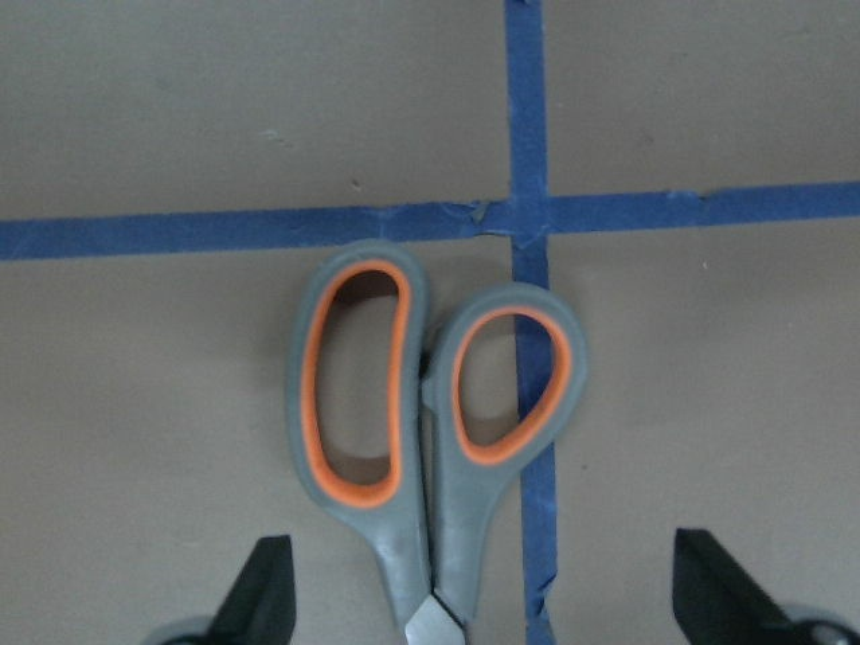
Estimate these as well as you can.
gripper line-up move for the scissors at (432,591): 12 millimeters to the left; 18 millimeters down
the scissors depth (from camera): 172 millimeters
